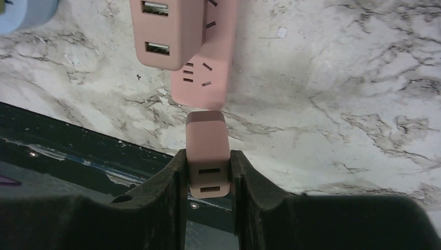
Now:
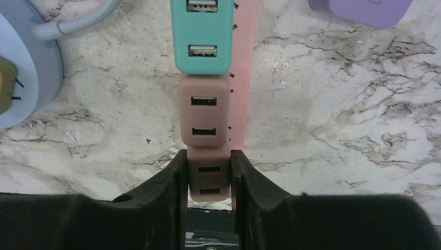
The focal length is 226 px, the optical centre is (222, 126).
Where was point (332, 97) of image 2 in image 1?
[339, 57]
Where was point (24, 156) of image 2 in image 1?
[31, 73]
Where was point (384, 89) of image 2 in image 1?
[408, 57]
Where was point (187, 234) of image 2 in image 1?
hidden
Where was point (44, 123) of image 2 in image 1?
[46, 41]
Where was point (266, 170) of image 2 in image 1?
[255, 133]
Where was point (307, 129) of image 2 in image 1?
[305, 93]
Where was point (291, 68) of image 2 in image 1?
[293, 12]
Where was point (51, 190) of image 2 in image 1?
[54, 112]
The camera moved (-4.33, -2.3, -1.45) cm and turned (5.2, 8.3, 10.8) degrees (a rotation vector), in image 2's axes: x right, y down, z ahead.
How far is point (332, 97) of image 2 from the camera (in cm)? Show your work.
Match in image 1: (339, 57)
Lens distortion: small
Corrected for the turn = (339, 57) rotated by (-5.2, -8.3, -10.8) degrees = (286, 66)
Parallax in x = 286 − 332 = -46 px
Pixels from centre = 286 − 222 = 64 px
Depth = (focal length × move right − pixels from centre × move ahead) ÷ parallax = (226 × (-4.33) − 64 × (-1.45)) ÷ (-46) = (-978.58 − (-92.8)) ÷ (-46) = -885.78 ÷ (-46) = 19.3 cm
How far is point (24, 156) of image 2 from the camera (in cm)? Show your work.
Match in image 1: (31, 73)
Lens distortion: small
Corrected for the turn = (31, 73) rotated by (-5.2, -8.3, -10.8) degrees = (-37, 133)
Parallax in x = -37 − 24 = -61 px
Pixels from centre = -37 − 222 = -259 px
Depth = (focal length × move right − pixels from centre × move ahead) ÷ parallax = (226 × (-4.33) − (-259) × (-1.45)) ÷ (-61) = (-978.58 − 375.55) ÷ (-61) = -1354.13 ÷ (-61) = 22.2 cm
